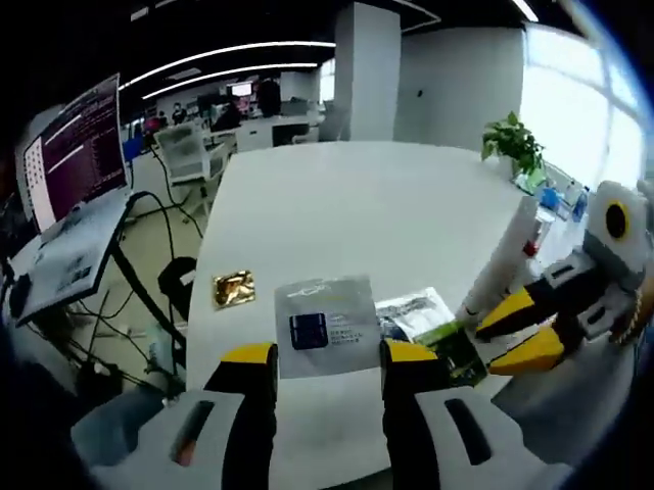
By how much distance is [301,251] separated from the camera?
1.176 ft

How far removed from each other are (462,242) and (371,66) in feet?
9.854

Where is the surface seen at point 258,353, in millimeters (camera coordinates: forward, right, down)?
(88, -34, 51)

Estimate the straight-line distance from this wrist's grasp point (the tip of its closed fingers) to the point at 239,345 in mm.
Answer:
159

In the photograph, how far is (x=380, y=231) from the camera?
40.8cm

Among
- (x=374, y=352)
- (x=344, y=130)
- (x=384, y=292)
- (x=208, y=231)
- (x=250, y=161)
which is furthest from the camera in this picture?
(x=344, y=130)

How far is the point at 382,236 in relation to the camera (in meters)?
0.396

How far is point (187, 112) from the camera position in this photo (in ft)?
12.123

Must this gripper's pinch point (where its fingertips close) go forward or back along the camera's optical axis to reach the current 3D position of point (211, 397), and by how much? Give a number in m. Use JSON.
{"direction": "back", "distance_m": 0.075}

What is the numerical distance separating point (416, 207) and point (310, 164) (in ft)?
1.410

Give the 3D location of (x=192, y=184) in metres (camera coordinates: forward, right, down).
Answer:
(1.580, -1.227, -0.535)

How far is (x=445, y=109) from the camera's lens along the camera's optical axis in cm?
244.2

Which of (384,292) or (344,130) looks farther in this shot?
(344,130)

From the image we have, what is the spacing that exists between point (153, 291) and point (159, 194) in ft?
4.387

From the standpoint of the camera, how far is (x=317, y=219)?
17.16 inches

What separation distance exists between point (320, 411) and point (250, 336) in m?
0.121

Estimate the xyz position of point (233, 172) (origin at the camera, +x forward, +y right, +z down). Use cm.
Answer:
(71.2, -36.1, -26.9)

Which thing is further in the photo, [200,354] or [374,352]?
[200,354]

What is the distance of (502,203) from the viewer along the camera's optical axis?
0.569 metres

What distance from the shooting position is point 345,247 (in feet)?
1.205

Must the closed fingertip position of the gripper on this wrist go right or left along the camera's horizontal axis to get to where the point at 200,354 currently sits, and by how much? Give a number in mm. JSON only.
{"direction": "left", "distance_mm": 156}

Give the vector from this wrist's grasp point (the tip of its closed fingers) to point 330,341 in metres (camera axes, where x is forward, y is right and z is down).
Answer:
(-0.011, 0.002, 0.004)

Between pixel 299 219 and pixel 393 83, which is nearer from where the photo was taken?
pixel 299 219

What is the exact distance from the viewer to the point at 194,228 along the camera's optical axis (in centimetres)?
176.2

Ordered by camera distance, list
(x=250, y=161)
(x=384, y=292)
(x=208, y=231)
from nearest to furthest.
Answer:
(x=384, y=292) < (x=208, y=231) < (x=250, y=161)

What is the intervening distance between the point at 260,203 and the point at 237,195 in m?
0.102

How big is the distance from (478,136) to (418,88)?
1.425 m
